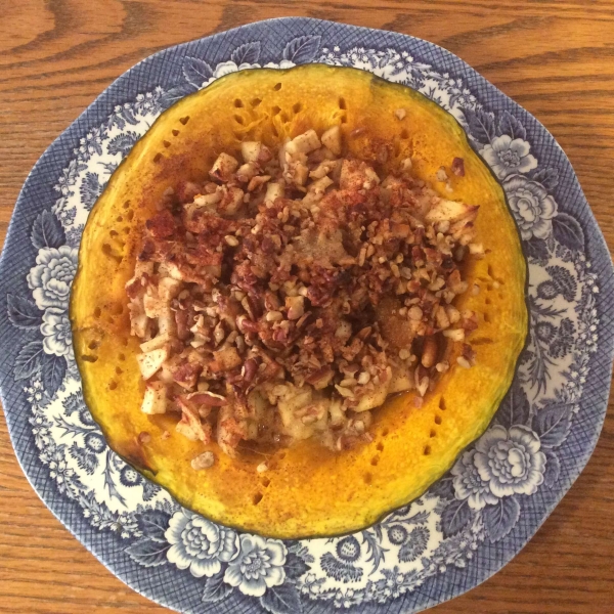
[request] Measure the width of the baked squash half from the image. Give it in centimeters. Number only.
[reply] 19.0
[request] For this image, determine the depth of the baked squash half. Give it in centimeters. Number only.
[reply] 36.0
